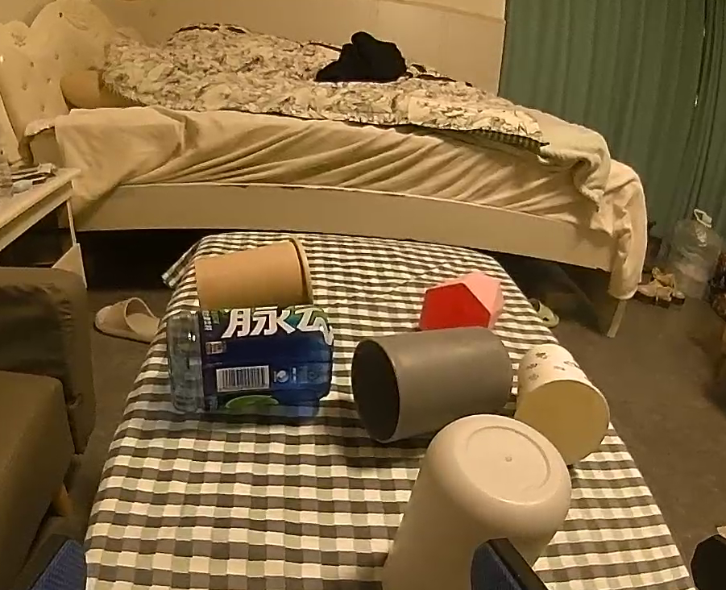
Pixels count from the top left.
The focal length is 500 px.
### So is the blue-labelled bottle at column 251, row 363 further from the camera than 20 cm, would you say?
yes

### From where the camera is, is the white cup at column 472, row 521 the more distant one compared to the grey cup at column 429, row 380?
no

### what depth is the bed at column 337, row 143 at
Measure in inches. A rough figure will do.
52 in

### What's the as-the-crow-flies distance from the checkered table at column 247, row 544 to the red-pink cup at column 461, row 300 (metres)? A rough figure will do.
0.27 m

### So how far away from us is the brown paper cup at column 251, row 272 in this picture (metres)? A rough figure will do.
0.38 m

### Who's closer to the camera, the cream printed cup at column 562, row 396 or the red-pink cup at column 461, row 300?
the cream printed cup

